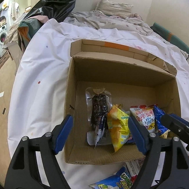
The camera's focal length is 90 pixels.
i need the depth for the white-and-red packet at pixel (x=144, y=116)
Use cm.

19.0

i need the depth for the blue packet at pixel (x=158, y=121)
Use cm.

18.5

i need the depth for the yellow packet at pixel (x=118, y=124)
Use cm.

16.7

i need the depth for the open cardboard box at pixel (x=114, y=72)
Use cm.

19.4

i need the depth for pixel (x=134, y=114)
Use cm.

19.9

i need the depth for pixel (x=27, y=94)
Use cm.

23.5

